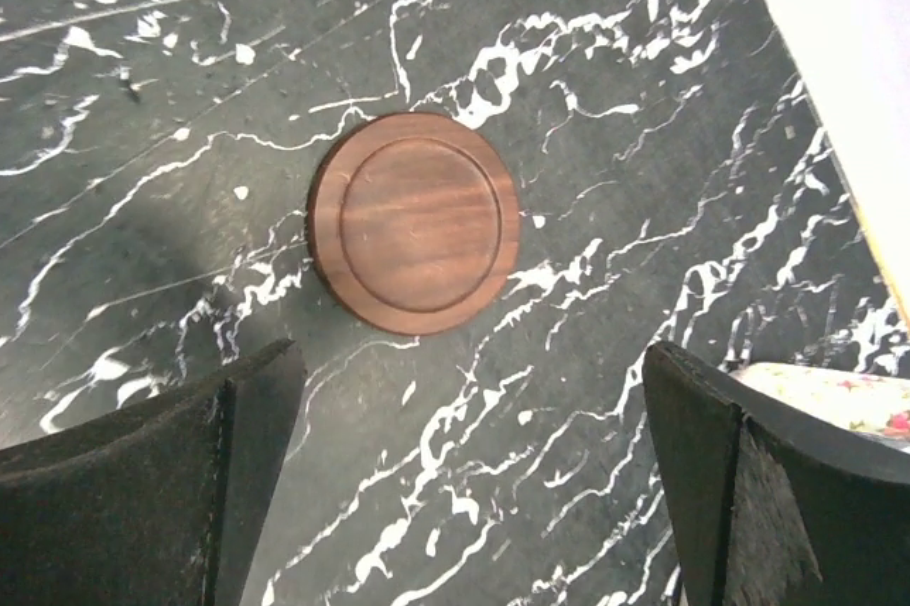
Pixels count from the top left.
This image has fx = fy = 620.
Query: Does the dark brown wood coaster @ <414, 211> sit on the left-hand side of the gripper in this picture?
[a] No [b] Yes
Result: b
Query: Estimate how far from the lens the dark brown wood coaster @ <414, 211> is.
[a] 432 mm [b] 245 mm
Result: b
